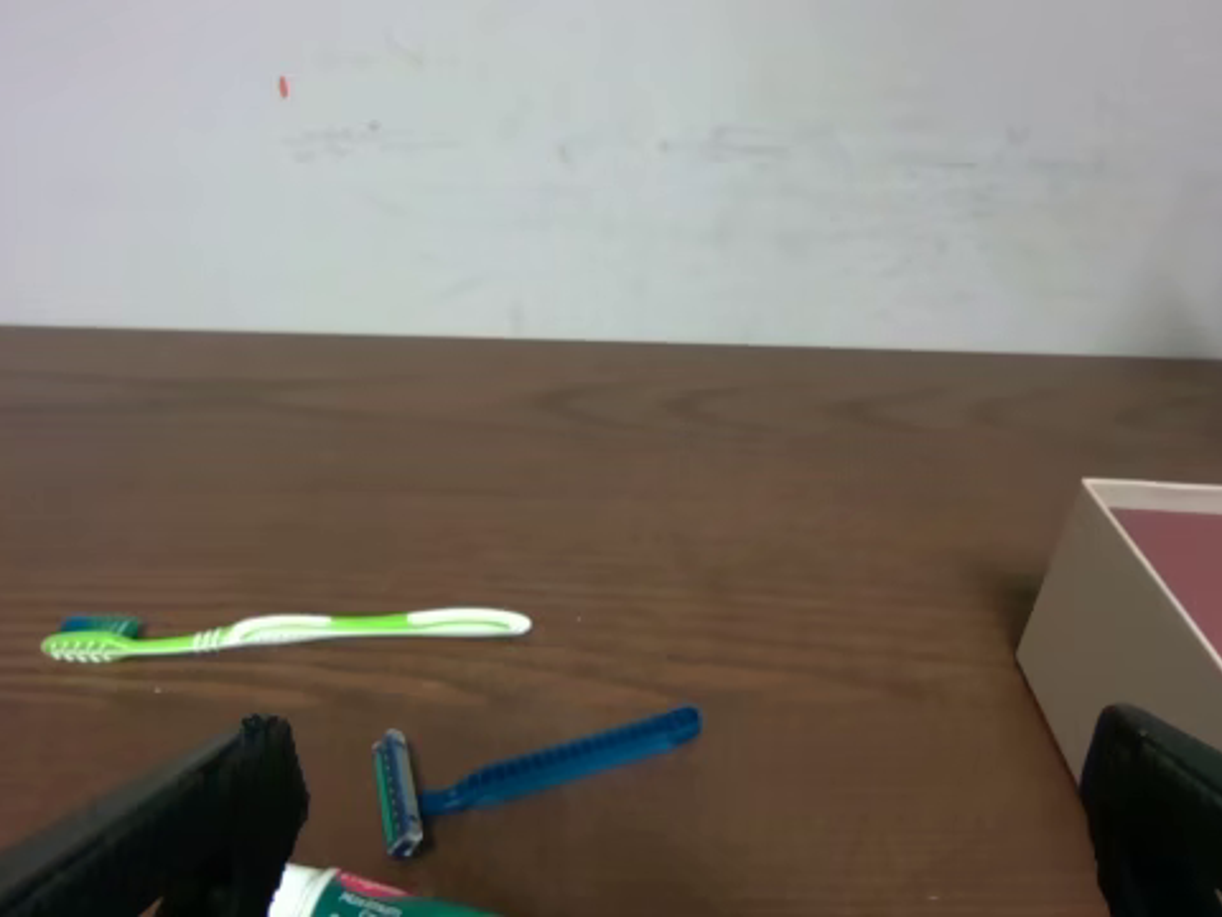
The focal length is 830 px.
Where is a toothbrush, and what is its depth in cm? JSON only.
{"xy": [98, 638], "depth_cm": 32.9}
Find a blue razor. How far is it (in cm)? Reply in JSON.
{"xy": [556, 765], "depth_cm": 29.0}
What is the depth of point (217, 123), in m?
0.527
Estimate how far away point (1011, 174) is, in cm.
57.5
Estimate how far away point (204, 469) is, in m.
0.443
